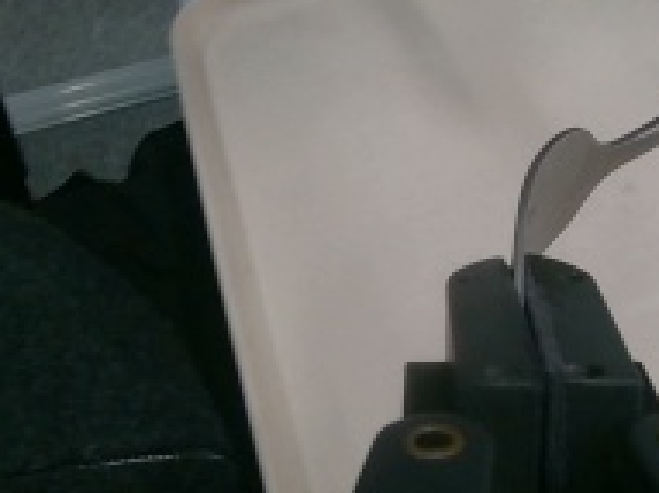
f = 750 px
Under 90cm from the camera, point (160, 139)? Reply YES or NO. YES
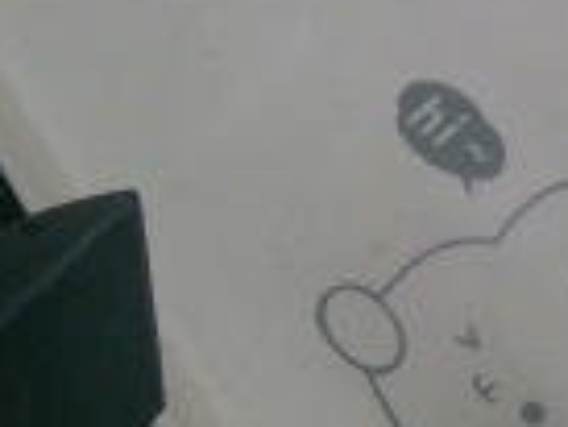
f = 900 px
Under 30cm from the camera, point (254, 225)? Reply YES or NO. YES
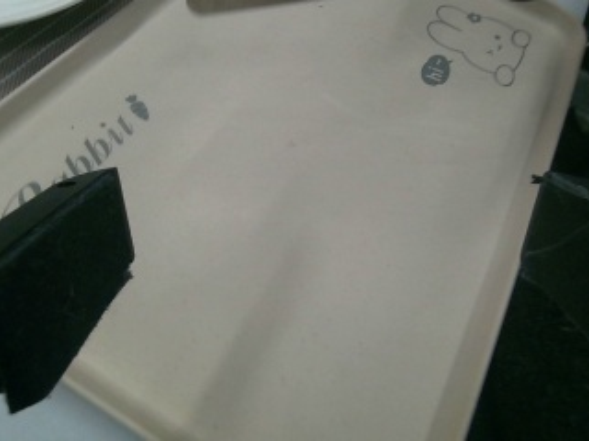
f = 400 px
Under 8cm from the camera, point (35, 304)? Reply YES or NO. YES
